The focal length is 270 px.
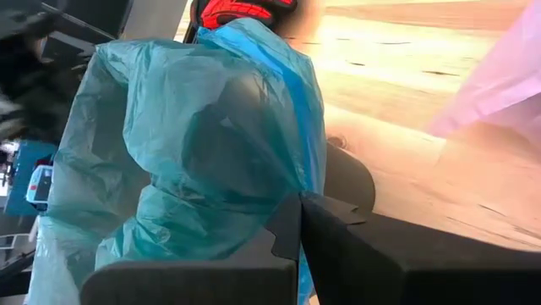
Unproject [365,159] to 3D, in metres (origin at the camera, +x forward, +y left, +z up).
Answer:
(0.302, -0.104, -0.006)

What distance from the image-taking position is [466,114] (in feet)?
0.607

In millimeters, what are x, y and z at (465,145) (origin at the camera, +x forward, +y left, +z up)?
(240, -171, 8)

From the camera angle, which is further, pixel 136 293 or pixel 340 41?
pixel 340 41

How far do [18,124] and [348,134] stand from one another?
1.140ft

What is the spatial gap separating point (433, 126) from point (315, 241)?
0.764ft

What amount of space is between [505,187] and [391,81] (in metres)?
0.145

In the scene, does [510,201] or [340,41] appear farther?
[340,41]

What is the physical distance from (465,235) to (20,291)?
77.2 centimetres

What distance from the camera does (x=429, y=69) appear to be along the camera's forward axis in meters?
0.273

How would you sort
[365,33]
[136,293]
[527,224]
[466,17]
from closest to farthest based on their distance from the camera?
[136,293]
[527,224]
[466,17]
[365,33]

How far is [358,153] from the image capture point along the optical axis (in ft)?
1.014

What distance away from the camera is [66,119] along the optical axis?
292mm

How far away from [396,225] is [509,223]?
0.713ft

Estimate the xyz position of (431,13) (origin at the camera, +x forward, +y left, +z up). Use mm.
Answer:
(282, -167, 145)

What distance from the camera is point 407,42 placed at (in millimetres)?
295

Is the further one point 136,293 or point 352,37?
point 352,37

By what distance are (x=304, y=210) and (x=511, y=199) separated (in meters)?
0.214

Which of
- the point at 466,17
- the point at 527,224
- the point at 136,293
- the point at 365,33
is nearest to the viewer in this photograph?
the point at 136,293

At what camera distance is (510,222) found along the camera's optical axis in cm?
20.9

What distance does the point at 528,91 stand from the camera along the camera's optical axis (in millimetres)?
161

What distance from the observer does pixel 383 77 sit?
12.05 inches

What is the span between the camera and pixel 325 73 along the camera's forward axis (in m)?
0.364
